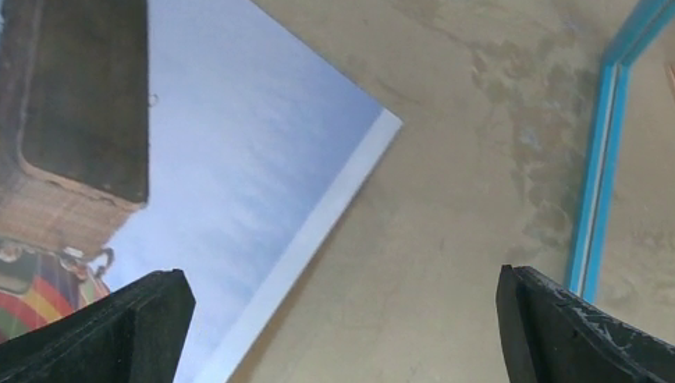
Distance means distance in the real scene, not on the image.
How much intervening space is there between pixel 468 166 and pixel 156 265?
8.85 inches

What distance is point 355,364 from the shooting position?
0.406 metres

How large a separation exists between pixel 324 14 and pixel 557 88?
0.630 ft

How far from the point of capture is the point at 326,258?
0.404 meters

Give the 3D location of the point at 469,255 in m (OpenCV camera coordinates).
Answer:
(0.097, 0.047, 0.432)

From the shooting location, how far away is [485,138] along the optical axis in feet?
1.444

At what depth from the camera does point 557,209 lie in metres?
0.453

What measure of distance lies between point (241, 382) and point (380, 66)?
23.1 cm

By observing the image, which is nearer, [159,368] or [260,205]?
[159,368]

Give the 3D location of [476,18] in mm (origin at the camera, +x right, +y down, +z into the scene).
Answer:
(106, -131, 444)

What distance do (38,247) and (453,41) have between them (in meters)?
0.307

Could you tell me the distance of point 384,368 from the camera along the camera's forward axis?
1.348 ft

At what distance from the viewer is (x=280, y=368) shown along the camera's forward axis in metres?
0.393

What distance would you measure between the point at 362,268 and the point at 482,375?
0.395ft

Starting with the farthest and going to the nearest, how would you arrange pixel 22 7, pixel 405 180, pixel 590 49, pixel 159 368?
pixel 590 49 > pixel 405 180 > pixel 22 7 > pixel 159 368

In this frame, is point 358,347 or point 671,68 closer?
point 358,347

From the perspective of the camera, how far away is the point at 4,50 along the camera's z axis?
359 millimetres

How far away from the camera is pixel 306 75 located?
40.5cm

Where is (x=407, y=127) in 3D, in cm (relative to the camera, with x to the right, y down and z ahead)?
(5.0, -4.6, 42.5)

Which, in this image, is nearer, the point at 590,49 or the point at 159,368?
the point at 159,368

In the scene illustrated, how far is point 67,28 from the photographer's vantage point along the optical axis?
0.369 meters

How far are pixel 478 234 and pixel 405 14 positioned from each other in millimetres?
169

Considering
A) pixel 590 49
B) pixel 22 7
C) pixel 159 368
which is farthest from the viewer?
pixel 590 49
